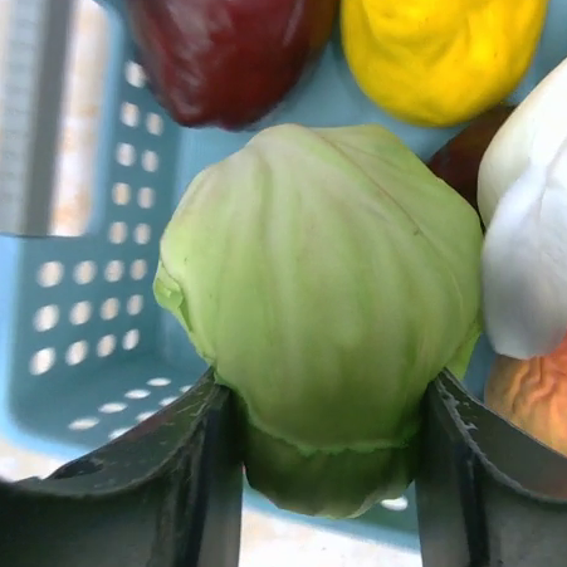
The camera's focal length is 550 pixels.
Prompt: Distance, please: fingertips to the dark red apple seen at (233, 37).
Options: 3.9 inches | 6.6 inches
Response: 3.9 inches

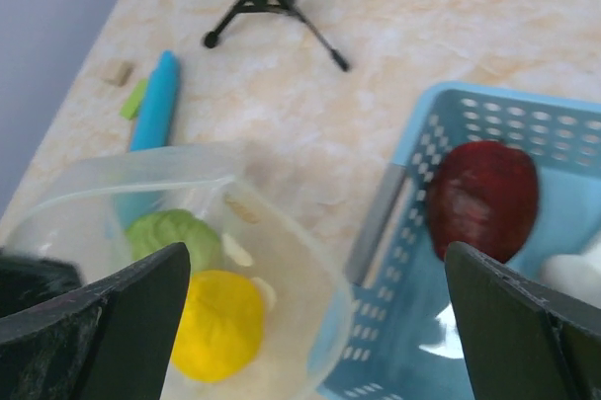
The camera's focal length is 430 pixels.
Prompt: Distance, please: fingertips to the dark red apple seen at (480, 201).
Options: 5.5 inches | 2.8 inches | 1.4 inches
Response: 5.5 inches

